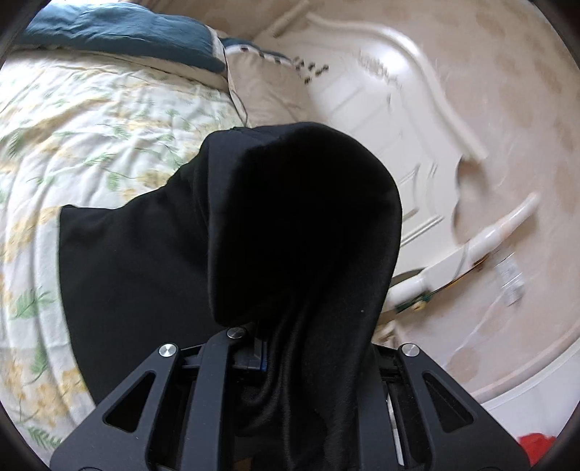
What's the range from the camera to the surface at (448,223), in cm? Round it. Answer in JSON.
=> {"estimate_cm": 58}
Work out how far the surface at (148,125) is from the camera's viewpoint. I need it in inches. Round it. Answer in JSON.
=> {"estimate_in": 13}
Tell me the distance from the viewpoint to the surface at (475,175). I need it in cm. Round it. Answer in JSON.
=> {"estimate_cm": 52}
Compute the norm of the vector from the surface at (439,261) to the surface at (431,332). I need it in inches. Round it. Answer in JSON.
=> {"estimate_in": 11}
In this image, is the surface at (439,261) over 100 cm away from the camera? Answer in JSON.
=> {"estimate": false}
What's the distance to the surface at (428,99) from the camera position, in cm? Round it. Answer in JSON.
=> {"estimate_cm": 56}
